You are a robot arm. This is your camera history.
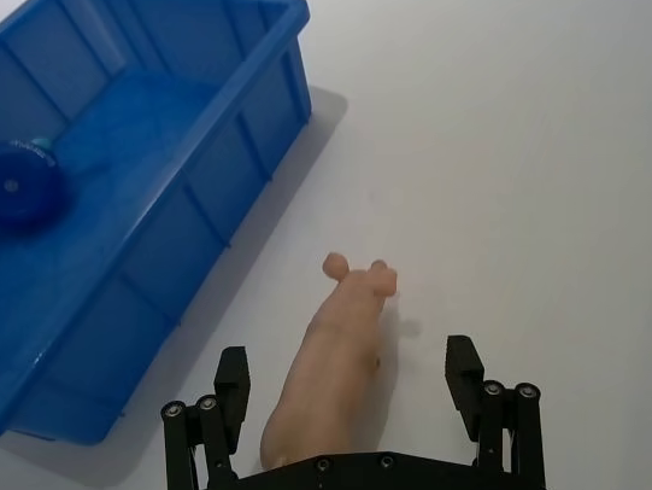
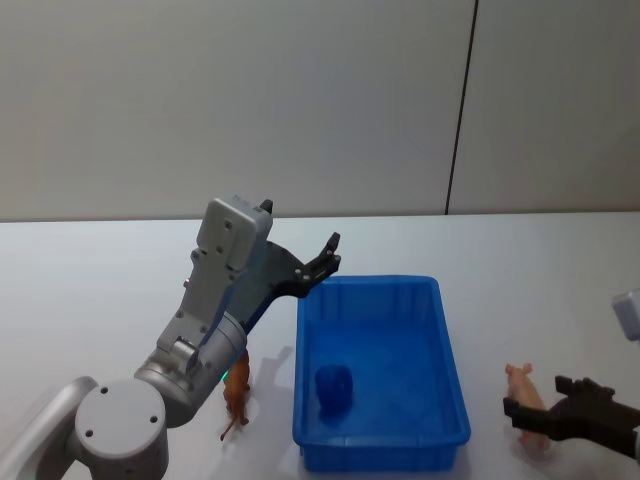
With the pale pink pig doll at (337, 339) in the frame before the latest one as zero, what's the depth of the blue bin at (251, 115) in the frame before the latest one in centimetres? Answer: Around 7 cm, I think.
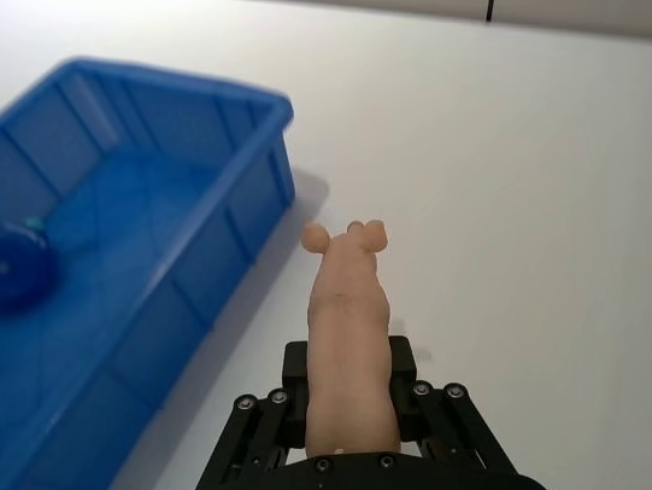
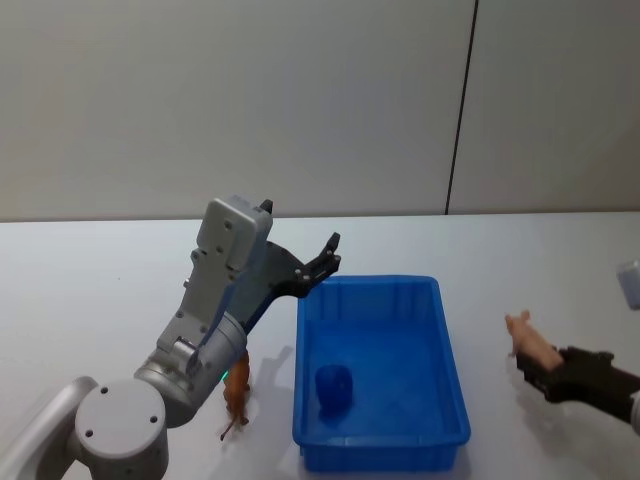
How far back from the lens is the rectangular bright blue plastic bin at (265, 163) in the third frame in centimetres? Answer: About 27 cm.
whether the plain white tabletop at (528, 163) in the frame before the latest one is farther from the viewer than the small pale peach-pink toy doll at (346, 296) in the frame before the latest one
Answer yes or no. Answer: Yes
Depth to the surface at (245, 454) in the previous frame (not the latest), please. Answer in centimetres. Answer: Estimated at 13 cm.
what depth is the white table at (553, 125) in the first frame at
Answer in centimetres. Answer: Roughly 27 cm from the viewpoint.
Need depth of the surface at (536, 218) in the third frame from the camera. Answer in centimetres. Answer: Close to 29 cm.
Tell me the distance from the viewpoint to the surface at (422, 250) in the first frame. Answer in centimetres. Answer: That's 24 cm.
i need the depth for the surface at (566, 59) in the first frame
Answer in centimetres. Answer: It's about 29 cm away.
